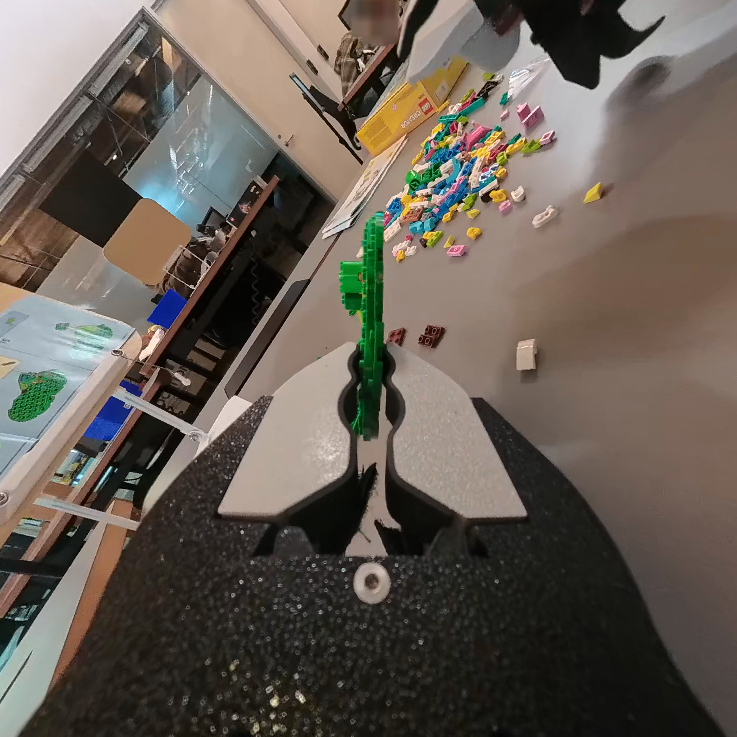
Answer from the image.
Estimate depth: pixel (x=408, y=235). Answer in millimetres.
Roughly 333 millimetres.

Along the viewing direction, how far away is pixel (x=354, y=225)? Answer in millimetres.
Roughly 521 millimetres.

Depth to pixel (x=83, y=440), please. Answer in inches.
Roughly 80.6 inches.

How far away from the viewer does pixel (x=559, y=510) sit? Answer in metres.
Roughly 0.064 metres.

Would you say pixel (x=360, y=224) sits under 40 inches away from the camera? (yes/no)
Yes.

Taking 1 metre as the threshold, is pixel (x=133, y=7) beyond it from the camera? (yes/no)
Yes.

